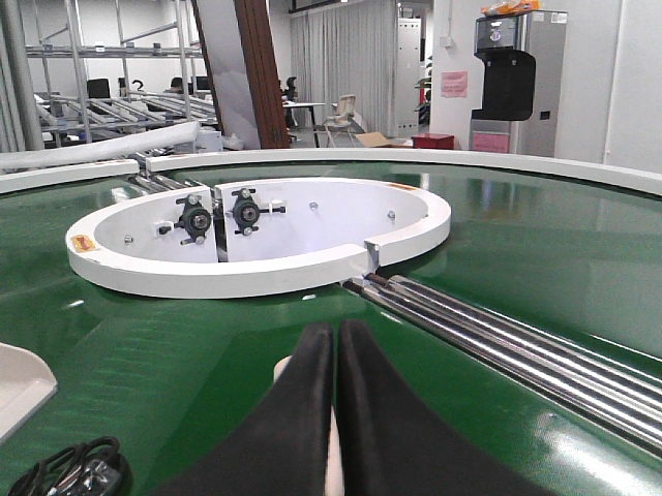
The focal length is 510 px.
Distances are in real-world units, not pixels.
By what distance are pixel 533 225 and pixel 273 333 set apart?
57.4 cm

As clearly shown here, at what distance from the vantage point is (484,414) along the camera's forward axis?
0.410 m

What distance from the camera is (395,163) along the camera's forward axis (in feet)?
5.431

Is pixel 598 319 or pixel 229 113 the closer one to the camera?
pixel 598 319

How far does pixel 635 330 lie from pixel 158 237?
81.6 centimetres

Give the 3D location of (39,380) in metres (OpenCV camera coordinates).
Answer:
(-0.259, 0.135, 0.457)

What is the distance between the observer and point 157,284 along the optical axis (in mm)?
628

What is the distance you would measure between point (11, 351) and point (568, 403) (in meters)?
0.479

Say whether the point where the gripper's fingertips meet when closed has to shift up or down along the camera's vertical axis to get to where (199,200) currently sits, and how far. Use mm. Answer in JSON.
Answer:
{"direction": "up", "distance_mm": 90}

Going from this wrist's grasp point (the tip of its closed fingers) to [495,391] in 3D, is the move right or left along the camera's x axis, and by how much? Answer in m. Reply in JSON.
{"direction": "right", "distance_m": 0.141}

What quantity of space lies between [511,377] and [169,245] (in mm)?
759

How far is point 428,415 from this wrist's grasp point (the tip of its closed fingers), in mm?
46

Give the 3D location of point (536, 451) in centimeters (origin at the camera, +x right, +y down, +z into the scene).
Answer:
(14.8, 16.0, 37.0)

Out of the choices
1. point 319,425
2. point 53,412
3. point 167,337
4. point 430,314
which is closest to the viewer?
point 319,425

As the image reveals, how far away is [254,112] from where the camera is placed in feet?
6.902

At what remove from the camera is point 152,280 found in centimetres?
62.9

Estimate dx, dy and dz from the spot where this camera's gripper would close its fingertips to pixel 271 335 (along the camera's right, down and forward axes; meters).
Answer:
(-0.063, 0.083, 0.424)

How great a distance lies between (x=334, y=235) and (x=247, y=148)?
1.249m

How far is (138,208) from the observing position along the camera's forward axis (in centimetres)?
97.5

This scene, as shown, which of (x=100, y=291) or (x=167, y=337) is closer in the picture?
(x=167, y=337)

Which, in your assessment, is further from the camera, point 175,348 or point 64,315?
point 64,315

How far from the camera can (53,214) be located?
3.528ft

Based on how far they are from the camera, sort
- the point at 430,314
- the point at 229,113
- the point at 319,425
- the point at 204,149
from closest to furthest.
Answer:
the point at 319,425 → the point at 430,314 → the point at 204,149 → the point at 229,113

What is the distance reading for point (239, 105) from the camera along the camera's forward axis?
2227 millimetres

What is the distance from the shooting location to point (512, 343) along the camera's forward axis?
1.695 feet

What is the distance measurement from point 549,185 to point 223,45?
149.3 cm

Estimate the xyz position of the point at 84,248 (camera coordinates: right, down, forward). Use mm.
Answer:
(-344, 27, 717)
